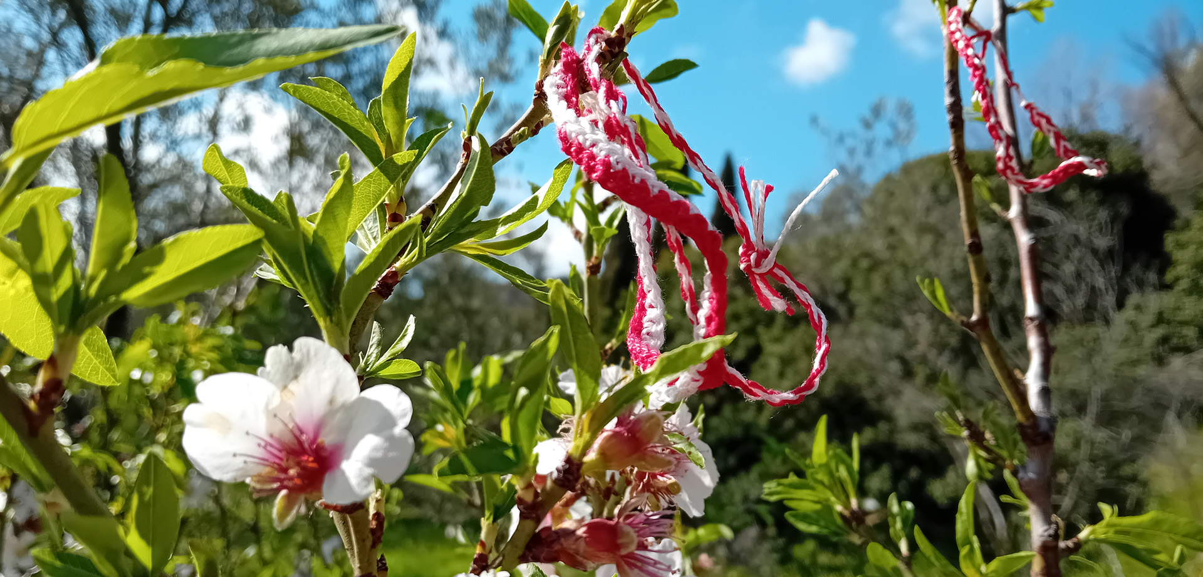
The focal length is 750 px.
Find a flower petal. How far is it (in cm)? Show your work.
Location: (368, 442)
Edge pixels: (341, 502), (395, 387)
Span in pixels = √((395 − 341)² + (502 − 387)²) = 127 px
True span ≈ 2.1 cm
Depth = focal length × true span / span in pixels = 750 × 2.1 / 127 = 12.4 cm
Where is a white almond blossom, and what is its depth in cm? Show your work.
Location: (299, 429)
Edge pixels: (185, 422), (411, 436)
Span in pixels = √((411 − 185)² + (436 − 422)²) = 226 px
True span ≈ 3.8 cm
Depth = focal length × true span / span in pixels = 750 × 3.8 / 226 = 12.6 cm
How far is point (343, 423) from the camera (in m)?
0.128
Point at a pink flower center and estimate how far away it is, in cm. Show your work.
Location: (295, 461)
Edge pixels: (252, 478), (341, 446)
Span in pixels = √((341 − 252)² + (478 − 446)²) = 95 px
True span ≈ 1.6 cm
Depth = focal length × true span / span in pixels = 750 × 1.6 / 95 = 12.6 cm
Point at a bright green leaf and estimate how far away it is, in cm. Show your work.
Location: (189, 264)
Edge pixels: (118, 294), (262, 235)
Span in pixels = √((262 − 118)² + (294 − 235)²) = 156 px
True span ≈ 2.4 cm
Depth = focal length × true span / span in pixels = 750 × 2.4 / 156 = 11.5 cm
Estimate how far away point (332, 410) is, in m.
0.128
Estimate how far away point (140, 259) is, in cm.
11.6
